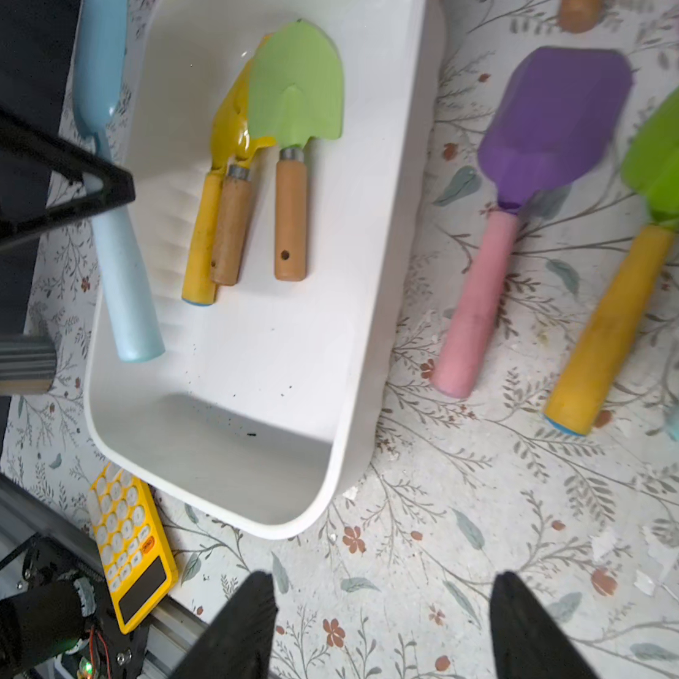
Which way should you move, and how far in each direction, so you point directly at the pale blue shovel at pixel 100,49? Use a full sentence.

Aligning the claw with the pale blue shovel at pixel 100,49 in the tool frame takes 14.6 centimetres left and 12.6 centimetres up.

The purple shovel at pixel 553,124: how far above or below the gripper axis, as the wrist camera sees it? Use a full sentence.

In the gripper frame, the vertical correction needed to align with the purple shovel at pixel 553,124 is 9.5 centimetres up.

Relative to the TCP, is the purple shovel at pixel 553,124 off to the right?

yes

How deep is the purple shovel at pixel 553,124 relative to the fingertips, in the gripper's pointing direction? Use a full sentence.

The approach-axis offset between the TCP and the purple shovel at pixel 553,124 is 19.4 centimetres.

